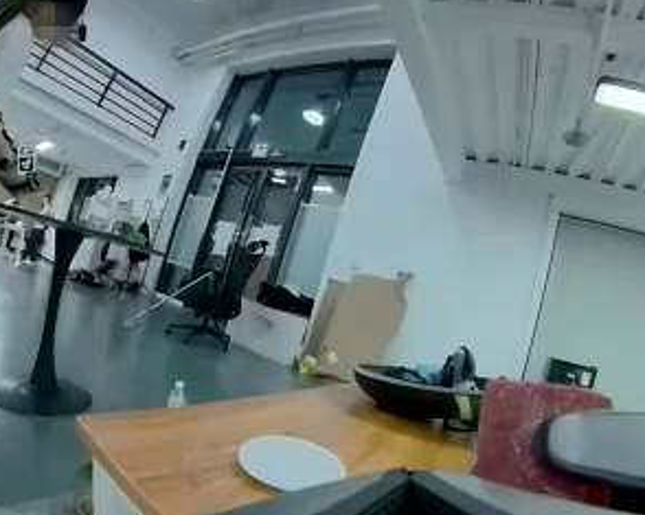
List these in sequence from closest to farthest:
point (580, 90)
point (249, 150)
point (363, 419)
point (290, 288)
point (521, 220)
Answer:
point (363, 419) → point (580, 90) → point (521, 220) → point (290, 288) → point (249, 150)

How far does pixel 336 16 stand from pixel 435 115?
3.21m

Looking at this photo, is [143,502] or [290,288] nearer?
[143,502]

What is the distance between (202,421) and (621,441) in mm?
591

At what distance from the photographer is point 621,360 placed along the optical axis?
90.69 inches

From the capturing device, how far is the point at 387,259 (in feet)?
11.86

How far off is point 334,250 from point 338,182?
3.882 feet

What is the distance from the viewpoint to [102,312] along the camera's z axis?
10.971ft

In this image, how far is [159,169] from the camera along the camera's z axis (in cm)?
600.1

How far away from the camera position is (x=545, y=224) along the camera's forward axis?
114.55 inches

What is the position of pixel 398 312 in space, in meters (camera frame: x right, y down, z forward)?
(0.772, 0.565, 3.336)

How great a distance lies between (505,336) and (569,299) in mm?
783

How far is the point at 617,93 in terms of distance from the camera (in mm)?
1340

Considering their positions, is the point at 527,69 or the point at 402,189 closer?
the point at 527,69

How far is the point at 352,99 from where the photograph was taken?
4917 mm

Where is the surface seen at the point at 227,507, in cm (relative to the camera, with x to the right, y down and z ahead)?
(-12.0, 26.7, 31.0)

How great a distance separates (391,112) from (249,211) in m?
2.54

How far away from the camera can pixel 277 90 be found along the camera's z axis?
572.2cm

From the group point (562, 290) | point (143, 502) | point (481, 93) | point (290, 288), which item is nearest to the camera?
point (143, 502)

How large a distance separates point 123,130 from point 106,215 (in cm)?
522.9

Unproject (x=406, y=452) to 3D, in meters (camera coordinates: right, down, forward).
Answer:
(0.152, 0.383, 0.564)

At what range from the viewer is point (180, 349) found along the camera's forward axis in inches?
114.38

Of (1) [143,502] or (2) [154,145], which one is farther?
(2) [154,145]
